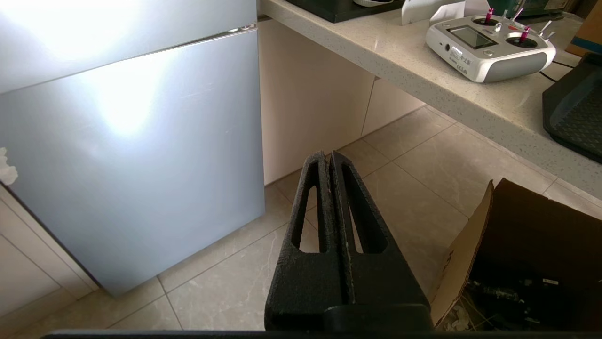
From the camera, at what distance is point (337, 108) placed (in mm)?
1358

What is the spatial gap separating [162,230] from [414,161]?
4.387 ft

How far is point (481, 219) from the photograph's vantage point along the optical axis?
0.962 meters

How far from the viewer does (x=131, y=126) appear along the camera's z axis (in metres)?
0.717

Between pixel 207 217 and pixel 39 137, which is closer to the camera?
pixel 39 137

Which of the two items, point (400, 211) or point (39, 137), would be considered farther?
point (400, 211)

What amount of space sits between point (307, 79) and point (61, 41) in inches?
29.32

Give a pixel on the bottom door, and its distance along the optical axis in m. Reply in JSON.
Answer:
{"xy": [132, 165], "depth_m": 0.774}

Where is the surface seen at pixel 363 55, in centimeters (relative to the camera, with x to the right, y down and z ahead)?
(12.1, -22.8, 60.2)

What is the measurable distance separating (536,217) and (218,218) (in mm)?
1131

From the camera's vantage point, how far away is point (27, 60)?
53.2 cm

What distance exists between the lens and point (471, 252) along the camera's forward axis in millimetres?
862

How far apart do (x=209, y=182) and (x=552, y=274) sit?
1332 mm

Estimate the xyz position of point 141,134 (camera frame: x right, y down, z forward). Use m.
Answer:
(-0.395, -0.088, 0.744)

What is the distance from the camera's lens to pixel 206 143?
0.889 metres

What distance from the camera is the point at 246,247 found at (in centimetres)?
124.3

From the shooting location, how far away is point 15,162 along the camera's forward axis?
606mm
